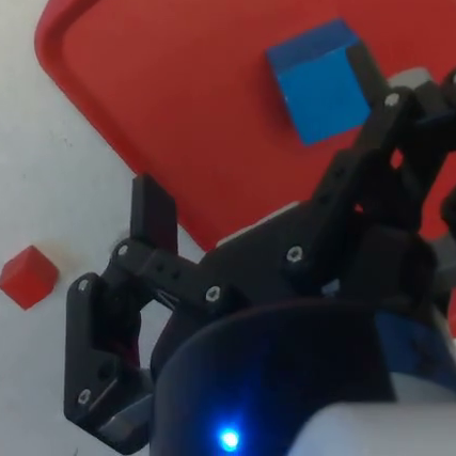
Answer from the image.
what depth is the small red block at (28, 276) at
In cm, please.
It's 46.5 centimetres away.
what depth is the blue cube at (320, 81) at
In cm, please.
It's 37.0 centimetres away.
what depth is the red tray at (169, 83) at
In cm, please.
It's 42.1 centimetres away.
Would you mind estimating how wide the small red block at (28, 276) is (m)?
Probably around 0.039 metres.
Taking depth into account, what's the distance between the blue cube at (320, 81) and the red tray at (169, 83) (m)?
It's about 0.100 metres.
